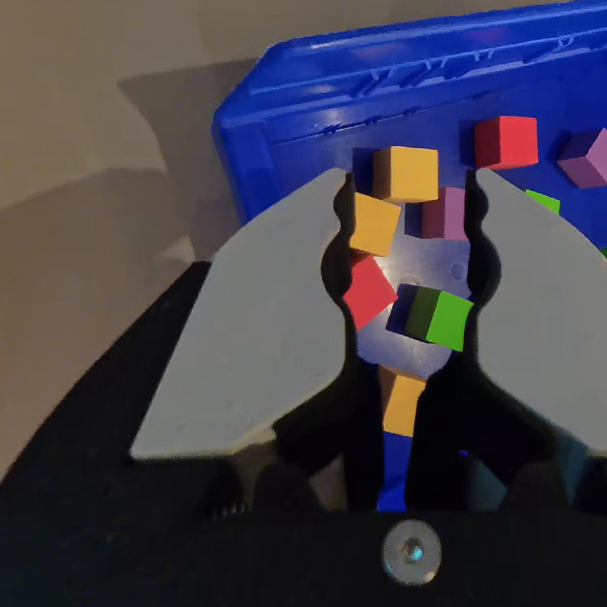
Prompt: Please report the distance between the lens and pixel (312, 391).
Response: 7 cm

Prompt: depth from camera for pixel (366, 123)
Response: 24 cm

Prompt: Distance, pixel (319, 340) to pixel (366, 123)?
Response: 19 cm

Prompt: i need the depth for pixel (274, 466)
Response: 7 cm

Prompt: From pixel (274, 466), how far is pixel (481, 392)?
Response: 3 cm

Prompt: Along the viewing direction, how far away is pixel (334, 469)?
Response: 24 cm

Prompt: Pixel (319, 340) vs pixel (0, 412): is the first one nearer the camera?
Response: yep

